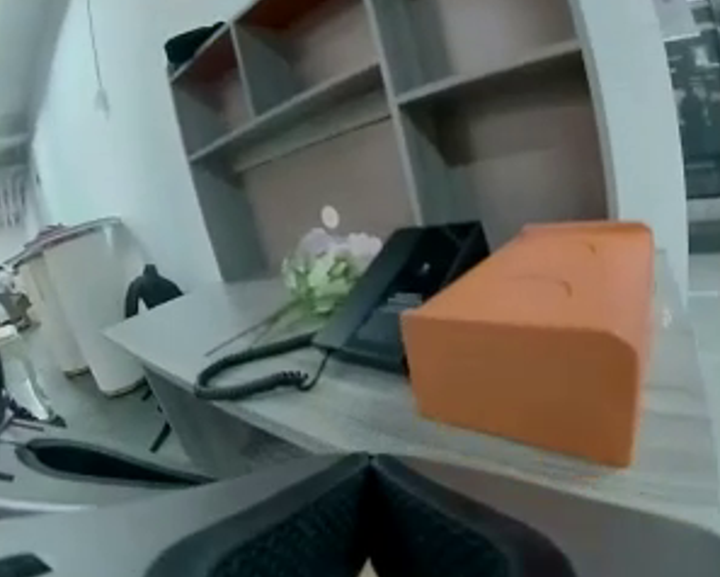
The picture puts the spot at pixel column 619, row 173 at a depth of 430 millimeters.
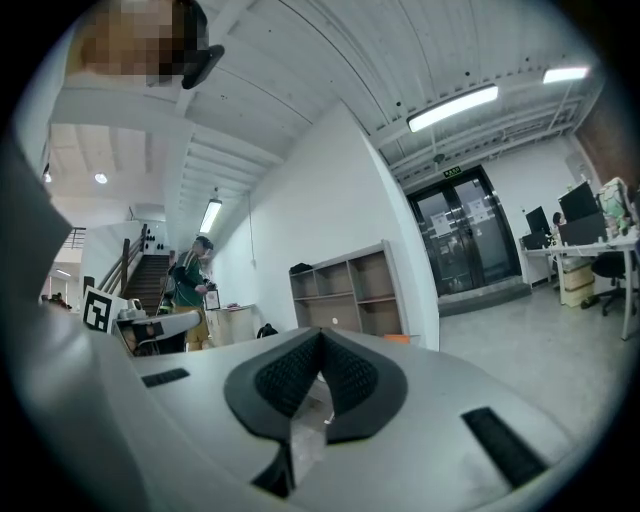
The picture puts the spot at pixel column 407, row 230 at a depth of 1073 millimeters.
